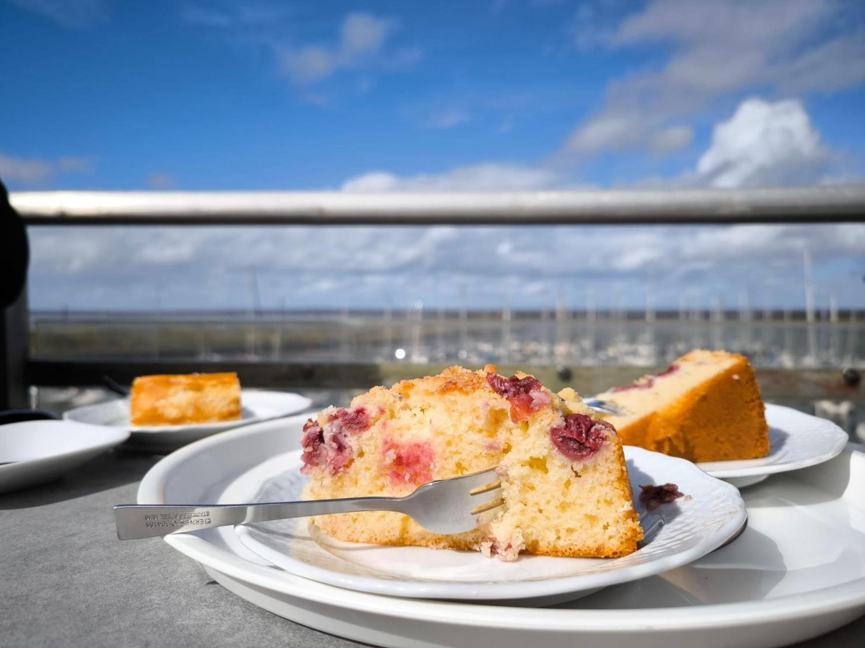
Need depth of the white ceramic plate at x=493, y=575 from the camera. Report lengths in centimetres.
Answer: 24.9 centimetres.
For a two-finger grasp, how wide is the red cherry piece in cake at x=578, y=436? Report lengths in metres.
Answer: 0.018 metres.
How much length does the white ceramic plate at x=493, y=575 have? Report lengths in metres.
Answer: 0.165 metres.
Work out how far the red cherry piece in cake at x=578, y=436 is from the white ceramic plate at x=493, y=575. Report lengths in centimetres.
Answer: 6.9 centimetres.
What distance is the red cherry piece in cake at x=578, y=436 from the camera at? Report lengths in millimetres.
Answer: 291 millimetres.
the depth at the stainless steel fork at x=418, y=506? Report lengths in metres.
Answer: 0.272 metres.
